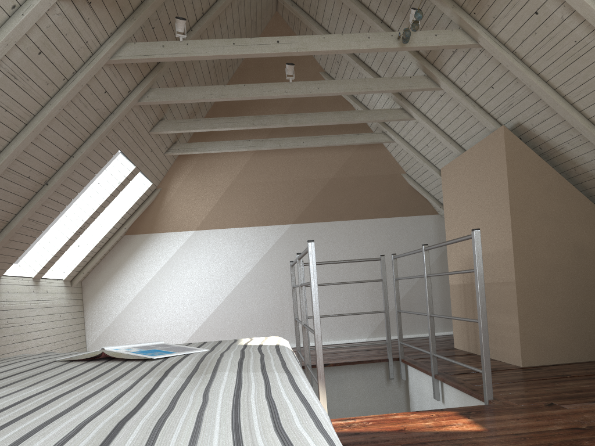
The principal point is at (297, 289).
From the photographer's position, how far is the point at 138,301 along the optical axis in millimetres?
5260

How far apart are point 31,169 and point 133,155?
1.13 metres

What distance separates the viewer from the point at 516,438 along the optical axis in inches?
72.5

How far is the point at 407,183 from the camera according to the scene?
5229mm

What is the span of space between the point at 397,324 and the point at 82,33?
282 centimetres

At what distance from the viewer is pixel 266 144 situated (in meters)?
4.54

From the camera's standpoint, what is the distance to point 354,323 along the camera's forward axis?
5412 mm

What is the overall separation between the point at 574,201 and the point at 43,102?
315 centimetres

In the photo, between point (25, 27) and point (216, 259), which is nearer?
point (25, 27)

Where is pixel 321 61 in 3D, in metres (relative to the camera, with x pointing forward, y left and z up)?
(4.41, -0.20, 1.96)

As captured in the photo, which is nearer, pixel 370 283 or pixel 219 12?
pixel 219 12

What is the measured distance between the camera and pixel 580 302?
3.27 meters

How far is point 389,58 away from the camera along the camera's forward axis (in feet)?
11.9

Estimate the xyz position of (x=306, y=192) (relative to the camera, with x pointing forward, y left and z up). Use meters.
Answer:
(5.18, -0.09, 0.98)

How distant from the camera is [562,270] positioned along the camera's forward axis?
326 cm

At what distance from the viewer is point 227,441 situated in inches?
19.1

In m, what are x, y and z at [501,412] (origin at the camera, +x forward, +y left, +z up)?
(2.21, -0.88, -0.53)

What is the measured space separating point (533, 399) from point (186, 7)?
2864 millimetres

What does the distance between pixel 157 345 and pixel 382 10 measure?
286cm

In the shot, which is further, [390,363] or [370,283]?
[370,283]

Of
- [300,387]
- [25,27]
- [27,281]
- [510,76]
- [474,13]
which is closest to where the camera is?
[300,387]

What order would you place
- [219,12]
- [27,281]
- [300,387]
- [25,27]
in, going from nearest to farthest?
[300,387] < [25,27] < [219,12] < [27,281]

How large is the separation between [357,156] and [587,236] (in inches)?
92.6
